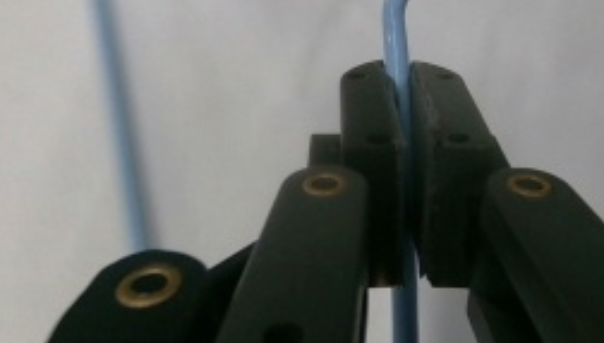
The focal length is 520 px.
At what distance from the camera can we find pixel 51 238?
170 mm

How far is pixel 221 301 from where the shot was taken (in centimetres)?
7.0

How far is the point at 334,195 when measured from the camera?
0.08m

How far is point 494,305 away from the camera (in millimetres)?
79

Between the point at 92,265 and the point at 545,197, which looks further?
the point at 92,265

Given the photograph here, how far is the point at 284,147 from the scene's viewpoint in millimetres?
161

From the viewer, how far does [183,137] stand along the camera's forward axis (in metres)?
0.17

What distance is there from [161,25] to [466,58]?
0.10 m

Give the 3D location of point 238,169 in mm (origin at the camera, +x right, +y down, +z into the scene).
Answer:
(-19, -1, 162)

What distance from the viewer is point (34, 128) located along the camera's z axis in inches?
7.28

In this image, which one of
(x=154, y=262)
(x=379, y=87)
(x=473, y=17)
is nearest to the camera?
(x=154, y=262)

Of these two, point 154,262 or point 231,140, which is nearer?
point 154,262

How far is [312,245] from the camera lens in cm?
6.7

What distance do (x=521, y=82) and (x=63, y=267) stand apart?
0.15 metres

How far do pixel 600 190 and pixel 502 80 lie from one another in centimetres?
4.3

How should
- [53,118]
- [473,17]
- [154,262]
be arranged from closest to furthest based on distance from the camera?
[154,262] → [473,17] → [53,118]

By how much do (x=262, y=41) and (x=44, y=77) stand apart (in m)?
0.08

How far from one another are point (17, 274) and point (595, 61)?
7.30 inches

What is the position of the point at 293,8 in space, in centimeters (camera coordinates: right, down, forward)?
(-0.2, -5.5, 17.7)

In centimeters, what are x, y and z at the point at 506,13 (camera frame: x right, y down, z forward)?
(6.5, -5.0, 15.8)

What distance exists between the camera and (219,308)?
0.07 m

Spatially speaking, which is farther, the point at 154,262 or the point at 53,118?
the point at 53,118

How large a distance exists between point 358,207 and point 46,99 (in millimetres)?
150
